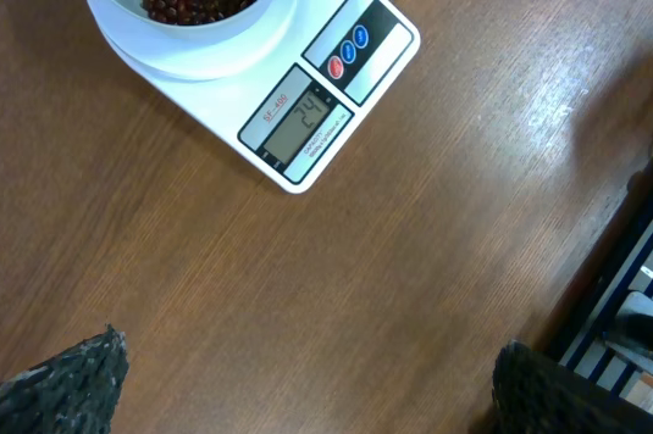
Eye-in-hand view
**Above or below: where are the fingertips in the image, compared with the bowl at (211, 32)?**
Below.

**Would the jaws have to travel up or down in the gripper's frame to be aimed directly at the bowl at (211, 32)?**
up

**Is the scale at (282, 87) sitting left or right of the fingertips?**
left

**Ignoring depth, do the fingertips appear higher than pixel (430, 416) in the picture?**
Yes.

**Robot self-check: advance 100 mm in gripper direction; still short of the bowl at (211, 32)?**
Yes.

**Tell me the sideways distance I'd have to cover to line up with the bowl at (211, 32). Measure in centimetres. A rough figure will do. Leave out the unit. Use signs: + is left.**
6

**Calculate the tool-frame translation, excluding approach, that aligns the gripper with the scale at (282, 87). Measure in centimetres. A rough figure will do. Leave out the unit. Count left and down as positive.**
2, -3

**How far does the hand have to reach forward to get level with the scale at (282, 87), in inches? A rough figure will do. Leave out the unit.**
9

